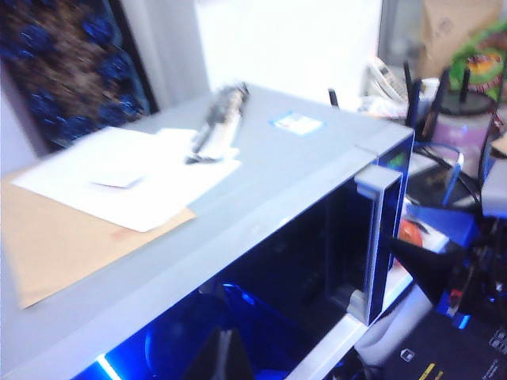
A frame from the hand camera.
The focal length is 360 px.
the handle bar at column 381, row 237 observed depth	39.6 centimeters
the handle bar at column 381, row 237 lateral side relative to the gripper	Right
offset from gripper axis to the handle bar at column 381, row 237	14.0 centimeters to the right, 15.8 centimeters down
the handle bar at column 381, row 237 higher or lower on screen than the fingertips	Higher
